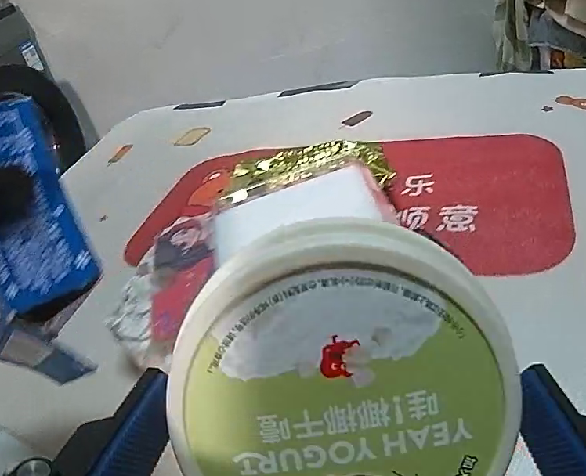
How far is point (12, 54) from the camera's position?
1.103 metres

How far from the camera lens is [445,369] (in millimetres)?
95

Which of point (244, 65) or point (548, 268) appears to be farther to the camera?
point (244, 65)

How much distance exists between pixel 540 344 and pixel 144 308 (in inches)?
9.23

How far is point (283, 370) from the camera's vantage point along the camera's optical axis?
3.88 inches

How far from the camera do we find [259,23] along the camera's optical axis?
1.154m

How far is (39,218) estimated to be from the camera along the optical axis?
0.154 metres

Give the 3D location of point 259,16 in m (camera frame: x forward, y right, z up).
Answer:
(1.141, -0.096, 0.565)

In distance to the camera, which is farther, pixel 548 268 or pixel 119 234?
pixel 119 234

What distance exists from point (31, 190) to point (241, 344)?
106mm

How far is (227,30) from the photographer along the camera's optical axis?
3.850ft

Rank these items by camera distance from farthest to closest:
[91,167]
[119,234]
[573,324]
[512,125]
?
1. [91,167]
2. [119,234]
3. [512,125]
4. [573,324]

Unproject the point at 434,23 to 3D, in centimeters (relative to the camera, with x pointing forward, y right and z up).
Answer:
(109.0, 34.3, 54.4)

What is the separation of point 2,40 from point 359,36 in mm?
973

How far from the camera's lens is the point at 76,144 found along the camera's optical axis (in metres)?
1.277

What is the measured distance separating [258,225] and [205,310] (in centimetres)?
20.6

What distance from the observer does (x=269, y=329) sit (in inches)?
3.89

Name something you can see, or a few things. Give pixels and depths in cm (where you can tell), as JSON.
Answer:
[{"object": "red bear mat", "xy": [503, 191], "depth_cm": 33.4}, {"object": "green lid", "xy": [341, 411], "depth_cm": 9.7}, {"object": "gold foil wrapper", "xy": [308, 159]}, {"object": "silver wrapper", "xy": [138, 315], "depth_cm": 29.1}]
